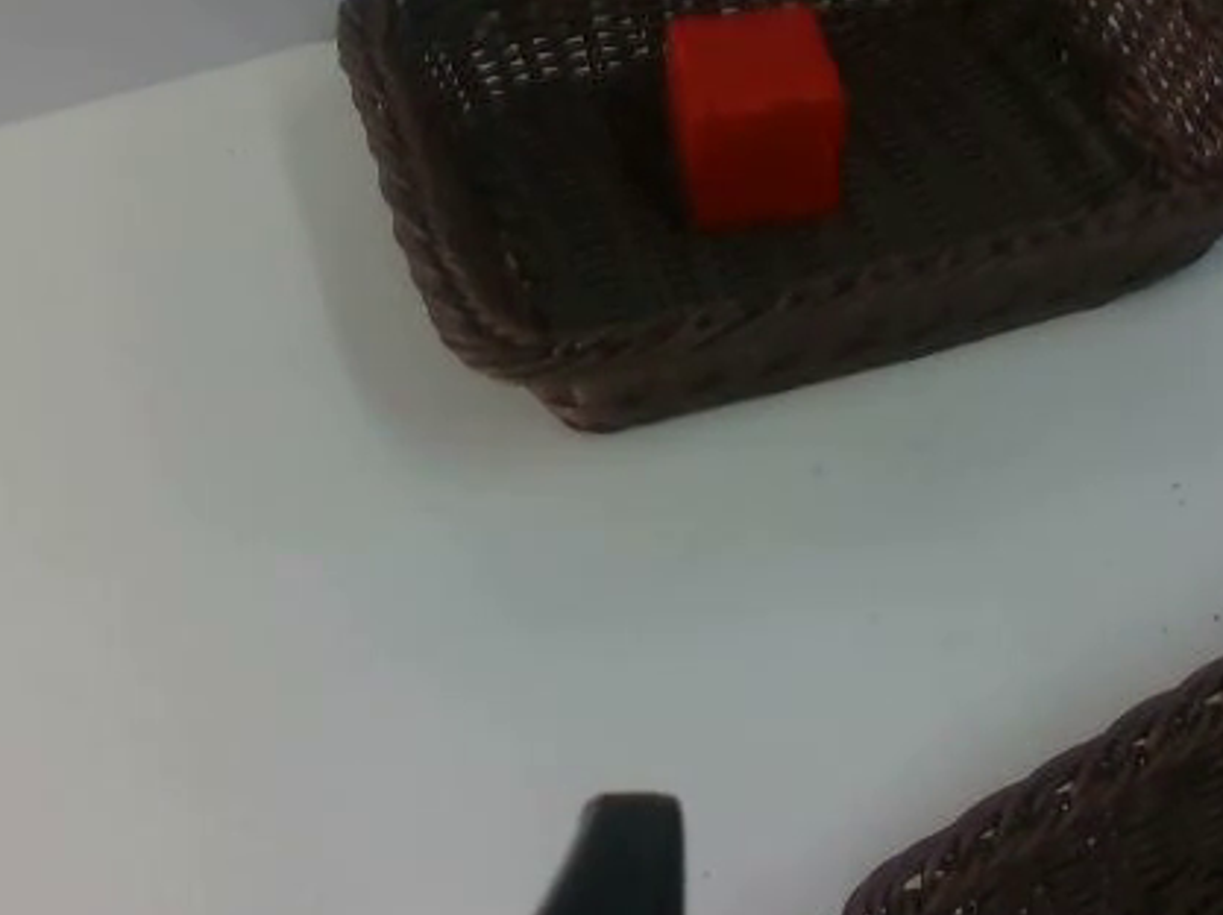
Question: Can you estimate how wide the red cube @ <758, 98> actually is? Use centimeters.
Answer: I'd say 5.5 centimeters.

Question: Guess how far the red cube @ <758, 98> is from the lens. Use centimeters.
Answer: The red cube @ <758, 98> sits about 56.3 centimeters away.

